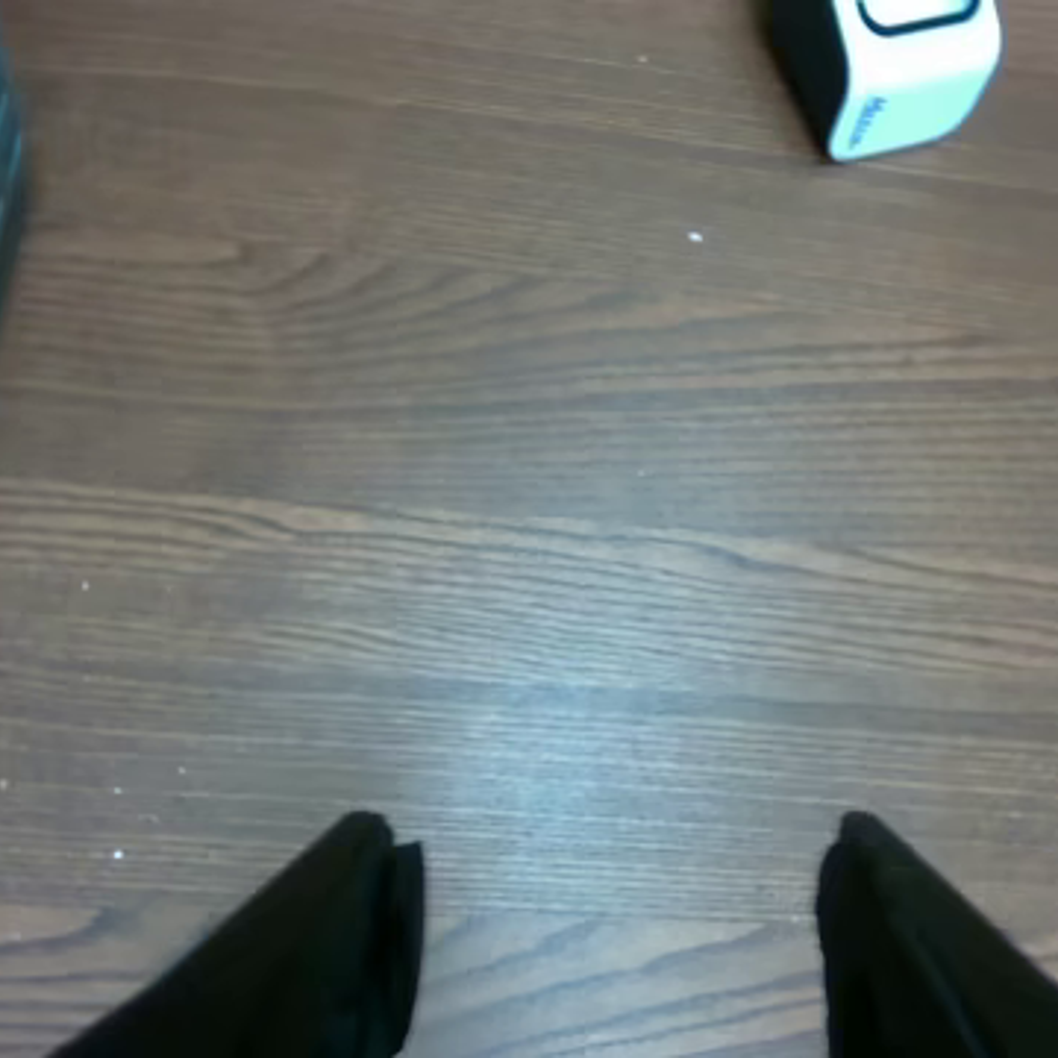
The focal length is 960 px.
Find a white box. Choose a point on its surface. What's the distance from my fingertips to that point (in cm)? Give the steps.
Where the fingertips would meet: at (578, 868), depth ≈ 9.5 cm
White box: at (889, 60), depth ≈ 45.5 cm
Ahead = object depth − fingertip depth = 45.5 − 9.5 = 36.0 cm
Right of the fingertips ≈ 14.5 cm
Down from the fingertips ≈ -25.9 cm
Total distance = √(ahead² + right² + down²) = √(36.0² + 14.5² + (-25.9)²) = 46.7 cm
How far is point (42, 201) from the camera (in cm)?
42.4
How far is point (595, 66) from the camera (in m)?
0.500
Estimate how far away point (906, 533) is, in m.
0.449
